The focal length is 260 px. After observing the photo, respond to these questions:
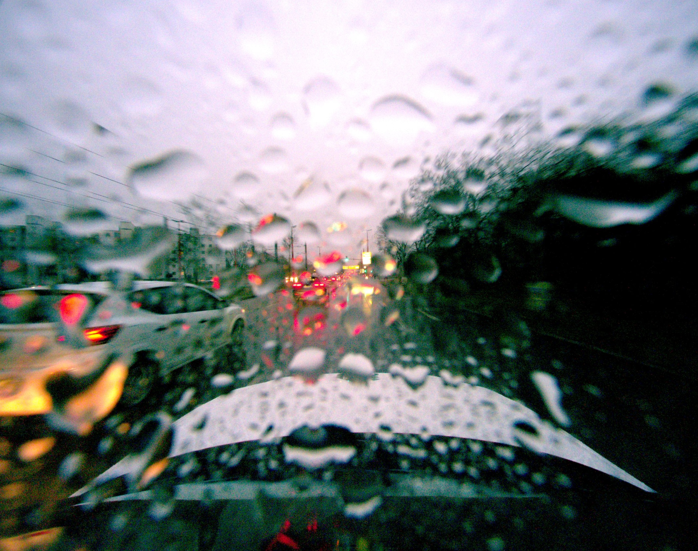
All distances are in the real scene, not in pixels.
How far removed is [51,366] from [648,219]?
15.0m

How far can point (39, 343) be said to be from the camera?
85.5 inches

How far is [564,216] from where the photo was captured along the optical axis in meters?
14.8

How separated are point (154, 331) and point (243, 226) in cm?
1997

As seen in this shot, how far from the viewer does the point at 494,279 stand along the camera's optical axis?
1705 cm

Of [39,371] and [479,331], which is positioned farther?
[479,331]

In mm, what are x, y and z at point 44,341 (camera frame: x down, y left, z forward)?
(556, 2597, 2189)

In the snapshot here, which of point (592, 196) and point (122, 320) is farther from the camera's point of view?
point (592, 196)

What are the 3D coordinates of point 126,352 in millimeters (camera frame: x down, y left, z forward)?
(847, 2500, 2868)

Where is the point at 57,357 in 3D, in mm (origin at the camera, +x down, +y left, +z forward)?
(703, 2521, 2222)

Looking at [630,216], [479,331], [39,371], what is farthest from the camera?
[630,216]

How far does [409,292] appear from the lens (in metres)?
21.8

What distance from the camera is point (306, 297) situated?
45.2 feet

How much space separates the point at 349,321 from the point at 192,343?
61.6 metres

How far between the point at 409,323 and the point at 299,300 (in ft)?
23.4

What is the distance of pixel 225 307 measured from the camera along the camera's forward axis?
490 centimetres

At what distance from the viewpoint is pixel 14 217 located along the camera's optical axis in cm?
1555

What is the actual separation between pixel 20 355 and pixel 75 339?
13.3 inches

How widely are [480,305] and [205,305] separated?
10.3 metres

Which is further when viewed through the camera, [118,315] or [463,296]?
[463,296]

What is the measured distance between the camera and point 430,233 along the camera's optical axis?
23.6 m

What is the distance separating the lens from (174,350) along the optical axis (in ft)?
11.8

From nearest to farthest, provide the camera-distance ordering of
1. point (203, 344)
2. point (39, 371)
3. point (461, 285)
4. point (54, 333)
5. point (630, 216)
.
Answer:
point (39, 371) < point (54, 333) < point (203, 344) < point (630, 216) < point (461, 285)
